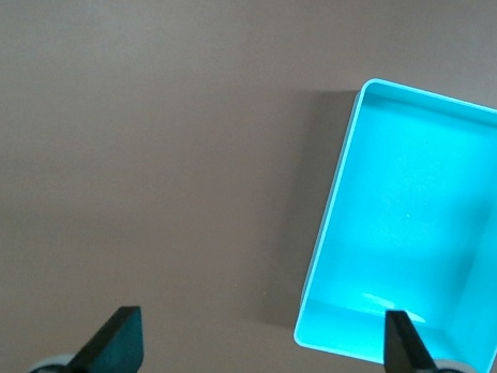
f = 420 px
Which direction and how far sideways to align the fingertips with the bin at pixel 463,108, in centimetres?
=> Right by 21.0 cm.
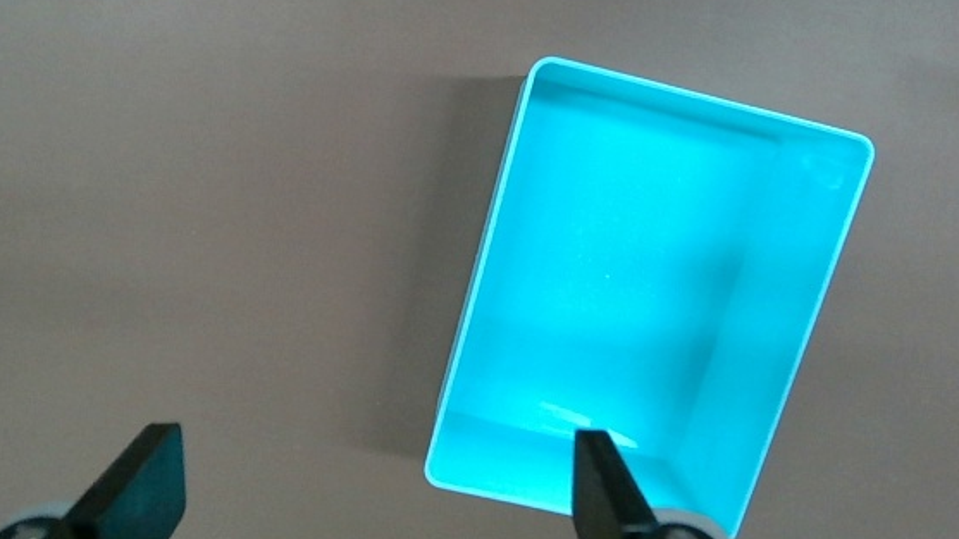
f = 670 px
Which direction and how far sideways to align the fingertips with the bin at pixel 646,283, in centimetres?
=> Right by 20.1 cm.
